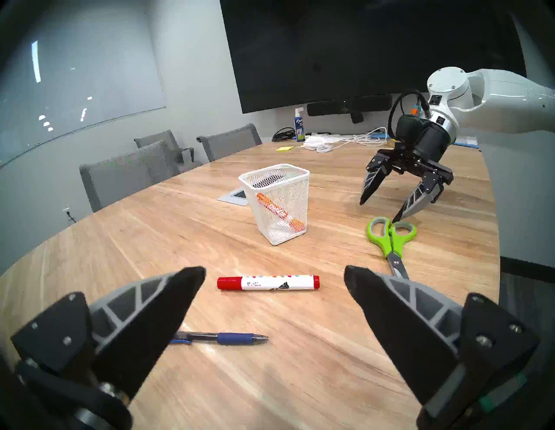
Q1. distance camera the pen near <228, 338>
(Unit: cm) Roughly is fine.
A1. approx. 21 cm

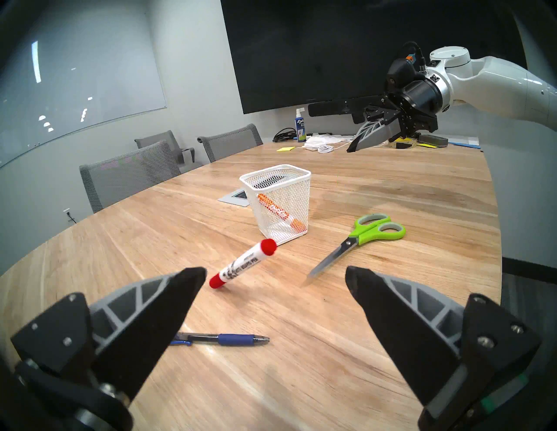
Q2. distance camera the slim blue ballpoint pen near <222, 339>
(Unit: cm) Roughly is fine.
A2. approx. 21 cm

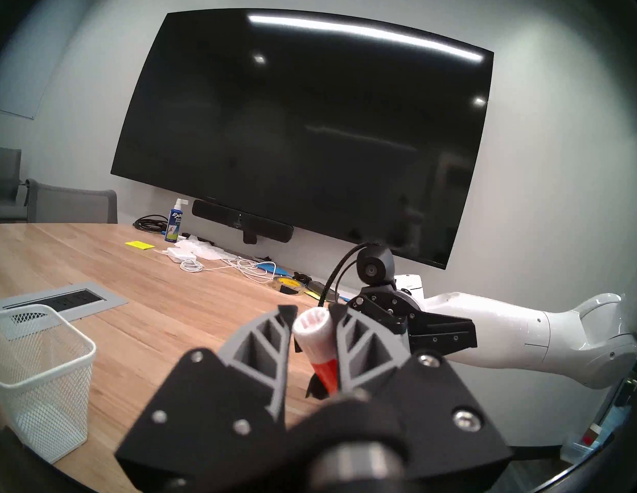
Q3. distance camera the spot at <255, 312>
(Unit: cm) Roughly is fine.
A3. approx. 60 cm

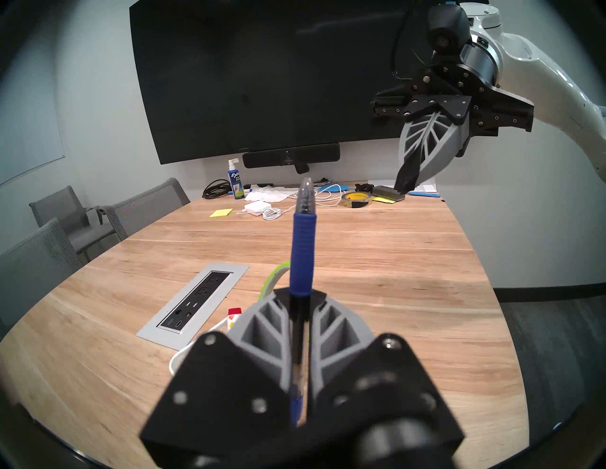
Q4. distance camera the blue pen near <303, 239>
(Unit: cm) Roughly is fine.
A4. approx. 10 cm

